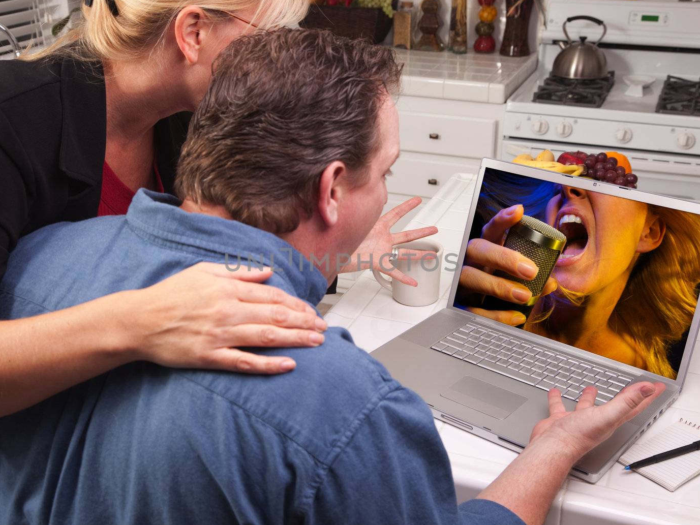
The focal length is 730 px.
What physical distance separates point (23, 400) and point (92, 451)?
10 centimetres

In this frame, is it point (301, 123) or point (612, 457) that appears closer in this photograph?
point (301, 123)

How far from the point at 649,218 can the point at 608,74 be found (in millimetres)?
2280

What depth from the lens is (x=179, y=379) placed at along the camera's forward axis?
672 mm

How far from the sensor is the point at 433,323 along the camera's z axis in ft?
4.24

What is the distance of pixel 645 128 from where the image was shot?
2.78m

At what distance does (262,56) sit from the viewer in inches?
30.4

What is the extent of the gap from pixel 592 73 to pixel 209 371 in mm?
2758

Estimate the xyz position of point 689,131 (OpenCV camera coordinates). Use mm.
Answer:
(1265, -489, 2725)

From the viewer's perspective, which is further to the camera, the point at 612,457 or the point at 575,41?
the point at 575,41

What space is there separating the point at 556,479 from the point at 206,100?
0.61m

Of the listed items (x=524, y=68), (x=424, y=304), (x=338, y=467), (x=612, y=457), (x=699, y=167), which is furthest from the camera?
(x=524, y=68)

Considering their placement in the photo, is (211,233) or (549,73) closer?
(211,233)

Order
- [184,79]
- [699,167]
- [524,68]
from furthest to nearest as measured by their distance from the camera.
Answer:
[524,68] > [699,167] > [184,79]

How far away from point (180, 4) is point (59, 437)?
0.66m

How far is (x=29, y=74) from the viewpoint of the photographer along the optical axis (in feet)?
3.51

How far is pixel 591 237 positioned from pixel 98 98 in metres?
0.82

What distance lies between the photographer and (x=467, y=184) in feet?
6.65

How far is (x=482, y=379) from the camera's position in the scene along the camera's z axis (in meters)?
1.13

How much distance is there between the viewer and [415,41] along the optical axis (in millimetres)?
3651

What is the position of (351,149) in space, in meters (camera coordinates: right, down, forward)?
(0.00, -0.12, 0.76)

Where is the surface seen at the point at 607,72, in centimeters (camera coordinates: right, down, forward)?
(113, -83, 320)

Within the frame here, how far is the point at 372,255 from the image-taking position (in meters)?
1.40
